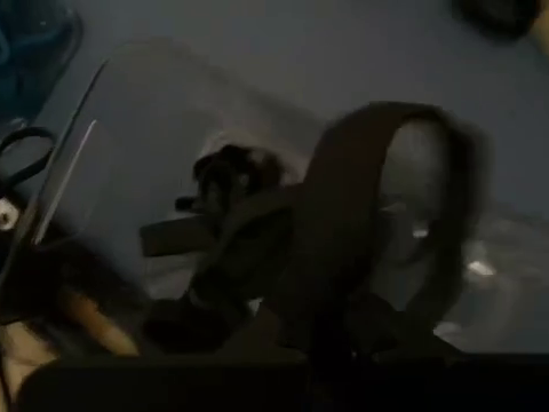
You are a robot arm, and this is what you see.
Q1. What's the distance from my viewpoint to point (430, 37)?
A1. 234 mm

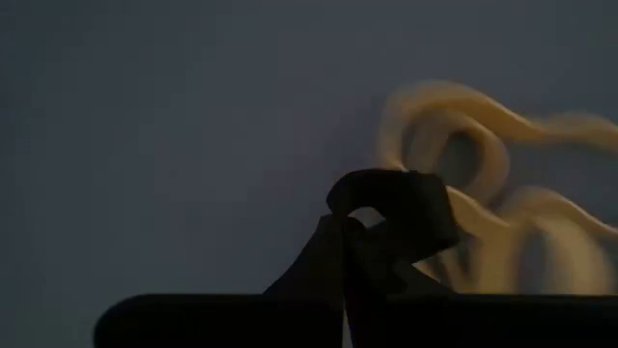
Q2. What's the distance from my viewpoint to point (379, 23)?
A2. 152 mm

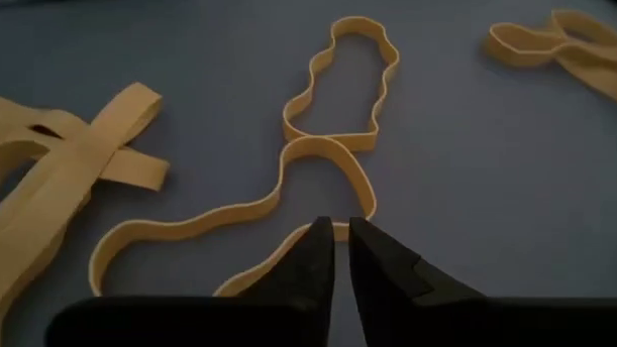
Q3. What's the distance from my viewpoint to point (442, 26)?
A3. 308 mm

